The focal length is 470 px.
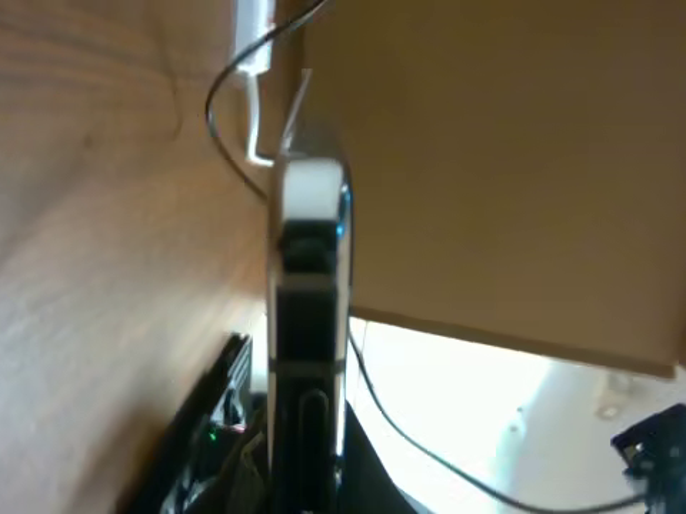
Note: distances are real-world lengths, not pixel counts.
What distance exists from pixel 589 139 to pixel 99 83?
2.554 ft

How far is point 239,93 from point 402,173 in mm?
430

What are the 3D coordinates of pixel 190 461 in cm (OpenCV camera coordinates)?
(-14.1, 19.0, 42.0)

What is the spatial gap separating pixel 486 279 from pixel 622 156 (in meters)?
0.301

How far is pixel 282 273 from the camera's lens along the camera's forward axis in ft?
0.205

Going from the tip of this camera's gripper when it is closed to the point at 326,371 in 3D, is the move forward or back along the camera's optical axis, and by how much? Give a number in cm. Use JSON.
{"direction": "back", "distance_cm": 3.1}

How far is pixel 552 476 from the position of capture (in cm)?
288.9

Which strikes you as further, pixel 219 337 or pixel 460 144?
pixel 460 144

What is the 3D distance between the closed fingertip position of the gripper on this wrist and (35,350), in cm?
20.4

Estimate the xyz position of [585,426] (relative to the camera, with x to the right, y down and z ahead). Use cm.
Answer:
(140.4, 98.6, 277.0)

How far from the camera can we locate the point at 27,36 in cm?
19.7

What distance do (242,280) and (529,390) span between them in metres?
2.589

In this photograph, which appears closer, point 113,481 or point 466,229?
point 113,481

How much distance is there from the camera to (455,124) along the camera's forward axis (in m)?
0.825

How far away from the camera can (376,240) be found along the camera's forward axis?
907 millimetres

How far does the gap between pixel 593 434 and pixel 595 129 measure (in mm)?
2564

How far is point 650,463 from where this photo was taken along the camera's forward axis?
35.1 centimetres

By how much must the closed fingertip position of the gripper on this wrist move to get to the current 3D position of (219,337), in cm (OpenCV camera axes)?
(-14.4, 6.5, 46.2)

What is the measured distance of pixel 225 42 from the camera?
437mm

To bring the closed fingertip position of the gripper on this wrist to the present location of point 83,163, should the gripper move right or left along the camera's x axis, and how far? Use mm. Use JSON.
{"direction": "left", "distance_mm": 137}

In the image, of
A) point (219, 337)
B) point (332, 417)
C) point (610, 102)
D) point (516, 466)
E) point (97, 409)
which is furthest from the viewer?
point (516, 466)

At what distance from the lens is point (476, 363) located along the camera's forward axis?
9.122 feet

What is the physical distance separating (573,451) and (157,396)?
120.13 inches

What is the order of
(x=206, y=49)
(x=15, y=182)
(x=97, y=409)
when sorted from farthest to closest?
(x=206, y=49) → (x=97, y=409) → (x=15, y=182)

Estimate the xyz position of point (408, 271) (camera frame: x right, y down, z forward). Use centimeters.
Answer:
(12.4, 2.9, 91.3)

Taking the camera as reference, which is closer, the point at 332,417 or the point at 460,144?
the point at 332,417

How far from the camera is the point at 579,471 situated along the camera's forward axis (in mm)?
2848
